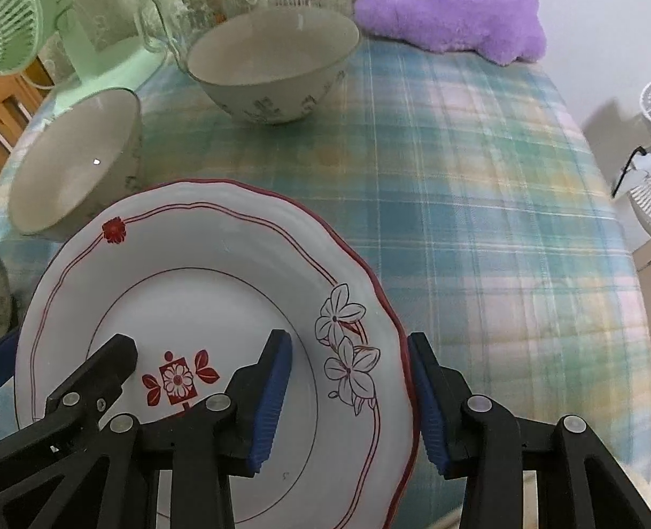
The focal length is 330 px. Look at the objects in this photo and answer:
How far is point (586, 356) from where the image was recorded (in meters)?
0.16

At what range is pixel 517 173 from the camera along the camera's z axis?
0.714 feet

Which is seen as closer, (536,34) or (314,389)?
(314,389)

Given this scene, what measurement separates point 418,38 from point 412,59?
0.087 feet

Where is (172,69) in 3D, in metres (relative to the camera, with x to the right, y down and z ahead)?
(-0.175, -0.216, 0.295)

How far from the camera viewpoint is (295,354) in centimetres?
12.0

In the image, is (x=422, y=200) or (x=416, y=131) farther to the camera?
(x=416, y=131)

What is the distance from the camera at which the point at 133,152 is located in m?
0.17

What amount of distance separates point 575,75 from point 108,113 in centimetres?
61.4

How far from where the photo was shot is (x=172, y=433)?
6.7 centimetres

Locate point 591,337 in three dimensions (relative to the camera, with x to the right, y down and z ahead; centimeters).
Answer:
(17.8, 5.1, 16.4)

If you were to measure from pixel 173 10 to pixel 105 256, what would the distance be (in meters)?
0.24

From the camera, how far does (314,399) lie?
0.11 metres

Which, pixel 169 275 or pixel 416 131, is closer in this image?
pixel 169 275

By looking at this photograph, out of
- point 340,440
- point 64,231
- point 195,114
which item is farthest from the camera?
point 195,114

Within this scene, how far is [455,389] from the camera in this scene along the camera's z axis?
8.0cm

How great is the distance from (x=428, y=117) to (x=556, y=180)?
0.12 metres

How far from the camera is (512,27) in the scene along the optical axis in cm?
23.7

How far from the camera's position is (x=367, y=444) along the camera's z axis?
0.09 m

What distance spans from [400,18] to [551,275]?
0.28 meters

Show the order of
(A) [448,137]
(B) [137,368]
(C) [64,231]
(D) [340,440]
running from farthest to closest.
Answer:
(A) [448,137] > (C) [64,231] > (B) [137,368] > (D) [340,440]

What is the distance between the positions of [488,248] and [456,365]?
0.08 metres

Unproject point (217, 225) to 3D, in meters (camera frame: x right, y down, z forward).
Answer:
(-0.043, -0.015, 0.125)
